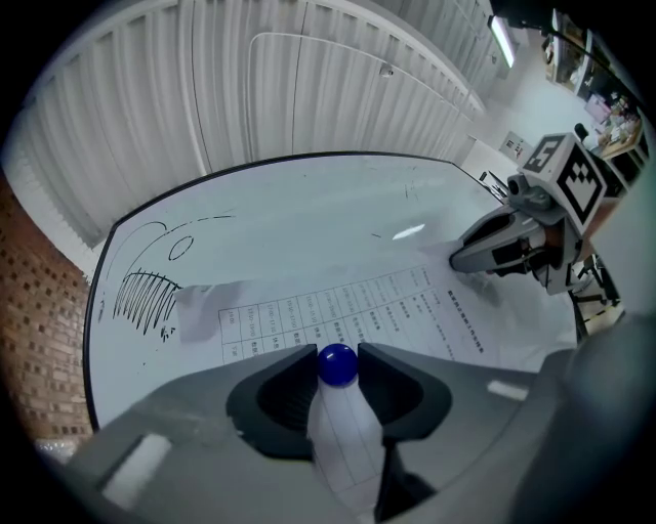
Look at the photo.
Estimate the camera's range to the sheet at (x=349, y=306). I'd say 12.3 cm.
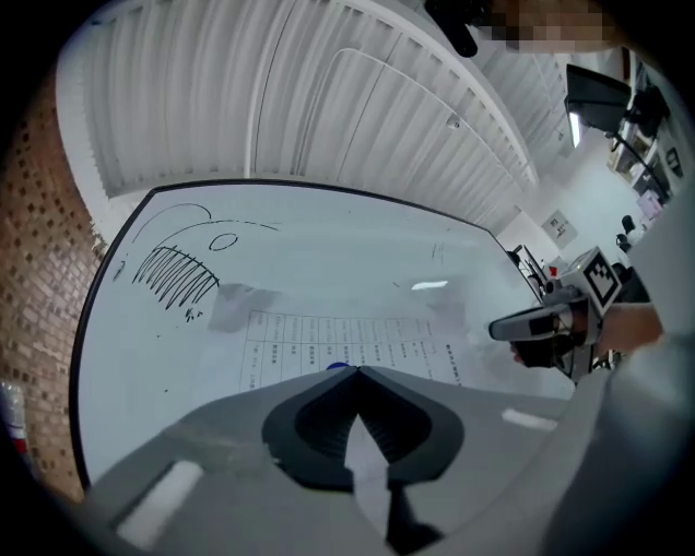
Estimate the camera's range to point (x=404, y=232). I'd say 30.3 cm.
